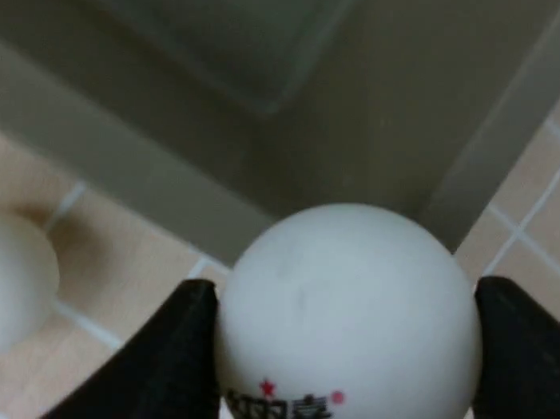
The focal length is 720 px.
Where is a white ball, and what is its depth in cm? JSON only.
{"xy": [347, 330], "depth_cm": 9.4}
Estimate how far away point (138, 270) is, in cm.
23.4
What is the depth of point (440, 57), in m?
0.188
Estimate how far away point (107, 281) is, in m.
0.232
